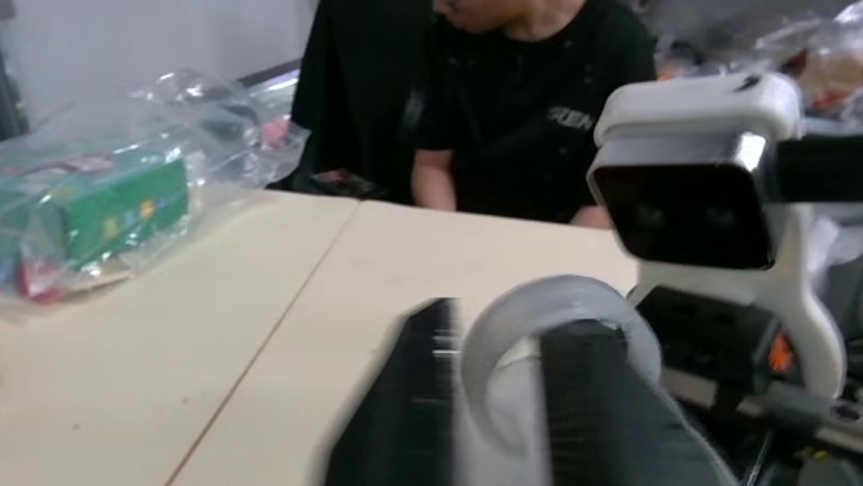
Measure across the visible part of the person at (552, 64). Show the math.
True size: about 34.8 cm
Edge pixels: (424, 64), (654, 64)
Size in the image = 654 - 424 = 230 px
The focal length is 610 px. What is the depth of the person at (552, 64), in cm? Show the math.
Depth = focal length * true size / size in the image = 610 * 34.8 / 230 = 92.3 cm
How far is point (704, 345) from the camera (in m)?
0.165
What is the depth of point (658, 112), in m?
0.148
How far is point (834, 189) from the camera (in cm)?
13.8
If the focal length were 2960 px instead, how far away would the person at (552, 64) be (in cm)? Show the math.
Depth = focal length * true size / size in the image = 2960 * 34.8 / 230 = 447.9 cm
